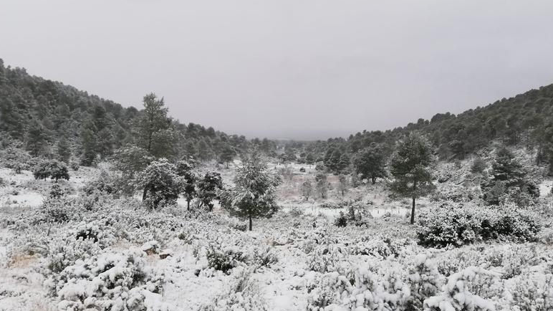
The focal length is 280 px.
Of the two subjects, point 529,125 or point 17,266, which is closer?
point 17,266

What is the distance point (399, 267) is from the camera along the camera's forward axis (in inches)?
242

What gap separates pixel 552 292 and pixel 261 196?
14.8 m

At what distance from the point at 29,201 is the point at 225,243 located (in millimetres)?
22254

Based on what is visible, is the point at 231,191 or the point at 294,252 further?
the point at 231,191

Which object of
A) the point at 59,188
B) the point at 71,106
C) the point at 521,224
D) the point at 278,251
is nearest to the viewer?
the point at 278,251

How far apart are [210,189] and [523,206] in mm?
26914

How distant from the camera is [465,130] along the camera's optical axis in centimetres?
4961

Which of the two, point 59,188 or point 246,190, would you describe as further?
point 59,188

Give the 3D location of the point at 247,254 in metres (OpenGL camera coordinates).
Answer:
(-0.87, -3.00, -8.50)

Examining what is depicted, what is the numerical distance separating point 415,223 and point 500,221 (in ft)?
28.5

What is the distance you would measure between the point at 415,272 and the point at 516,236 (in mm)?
12530

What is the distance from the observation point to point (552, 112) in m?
43.0

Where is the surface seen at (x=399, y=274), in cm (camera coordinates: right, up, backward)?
(206, -200, -457)

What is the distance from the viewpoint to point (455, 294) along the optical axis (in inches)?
131

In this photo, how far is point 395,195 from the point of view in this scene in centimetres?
2304

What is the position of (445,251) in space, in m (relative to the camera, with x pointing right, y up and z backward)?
(6.63, -3.74, -10.61)

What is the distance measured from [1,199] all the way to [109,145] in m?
32.3

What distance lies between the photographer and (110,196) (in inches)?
820

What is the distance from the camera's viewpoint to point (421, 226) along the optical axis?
14.3m

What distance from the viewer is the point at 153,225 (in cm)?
1177

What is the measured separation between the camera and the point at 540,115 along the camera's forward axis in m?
43.4

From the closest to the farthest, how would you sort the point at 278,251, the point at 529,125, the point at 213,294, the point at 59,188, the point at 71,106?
1. the point at 213,294
2. the point at 278,251
3. the point at 59,188
4. the point at 529,125
5. the point at 71,106
